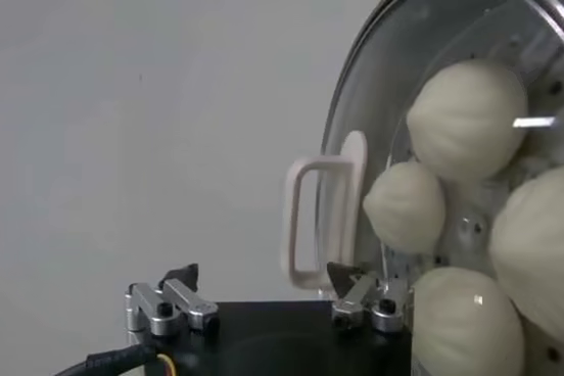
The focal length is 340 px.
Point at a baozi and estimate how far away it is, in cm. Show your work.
Position in the image: (471, 101)
Edge pixels: (422, 89), (515, 149)
Span in pixels = √((515 − 422)² + (149 − 89)²) = 111 px
Real span ≈ 6.6 cm
Depth = focal length × real span ÷ span in pixels = 340 × 6.6 ÷ 111 = 20.2 cm
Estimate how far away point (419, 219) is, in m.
0.252
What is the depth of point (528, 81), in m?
0.193
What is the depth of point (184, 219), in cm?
53.4
